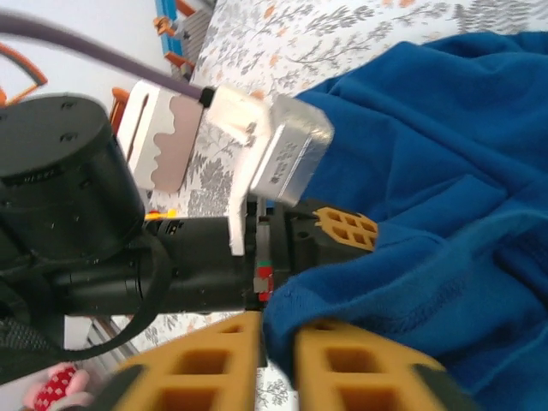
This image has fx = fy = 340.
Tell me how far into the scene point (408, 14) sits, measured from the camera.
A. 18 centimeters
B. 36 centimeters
B. 36 centimeters
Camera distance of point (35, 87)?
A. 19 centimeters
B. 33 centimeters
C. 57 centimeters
C. 57 centimeters
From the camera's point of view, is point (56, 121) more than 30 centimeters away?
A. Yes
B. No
B. No
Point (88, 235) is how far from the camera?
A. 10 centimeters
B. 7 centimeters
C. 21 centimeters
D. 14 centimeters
D. 14 centimeters
